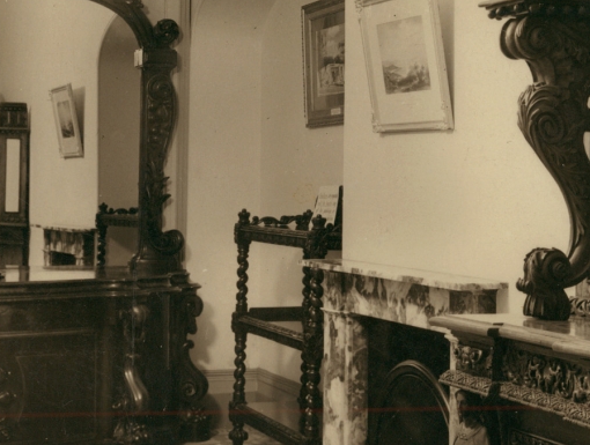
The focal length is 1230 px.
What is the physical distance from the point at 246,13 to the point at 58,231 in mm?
2196

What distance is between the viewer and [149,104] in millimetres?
7275

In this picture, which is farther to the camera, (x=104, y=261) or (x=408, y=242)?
(x=104, y=261)

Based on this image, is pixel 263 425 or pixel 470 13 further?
pixel 263 425

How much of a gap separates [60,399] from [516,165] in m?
3.41

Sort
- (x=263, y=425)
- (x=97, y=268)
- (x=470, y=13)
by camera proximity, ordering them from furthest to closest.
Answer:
(x=97, y=268)
(x=263, y=425)
(x=470, y=13)

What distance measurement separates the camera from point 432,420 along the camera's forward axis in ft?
16.2

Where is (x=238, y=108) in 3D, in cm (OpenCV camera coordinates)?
(-34, -70, 761)

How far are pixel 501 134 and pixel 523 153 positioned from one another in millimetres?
178

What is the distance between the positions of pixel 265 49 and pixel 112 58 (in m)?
1.28

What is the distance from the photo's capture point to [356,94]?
5.46 m

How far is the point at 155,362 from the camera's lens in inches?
277

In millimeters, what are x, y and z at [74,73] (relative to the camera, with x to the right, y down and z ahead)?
(-1534, -1039, 8675)

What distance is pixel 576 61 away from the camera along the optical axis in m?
3.23

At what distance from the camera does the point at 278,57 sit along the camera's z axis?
24.5 feet

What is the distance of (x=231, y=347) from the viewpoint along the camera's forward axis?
25.1 feet

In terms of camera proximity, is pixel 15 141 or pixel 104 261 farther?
pixel 15 141

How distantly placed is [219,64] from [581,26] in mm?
4512

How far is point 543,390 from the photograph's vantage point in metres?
3.02

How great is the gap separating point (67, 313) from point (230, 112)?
1.69 m

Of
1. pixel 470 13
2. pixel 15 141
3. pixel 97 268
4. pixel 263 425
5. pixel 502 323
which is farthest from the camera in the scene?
pixel 15 141

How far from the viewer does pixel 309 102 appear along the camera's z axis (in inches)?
274

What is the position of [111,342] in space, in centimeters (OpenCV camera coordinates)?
(-101, 66, 683)
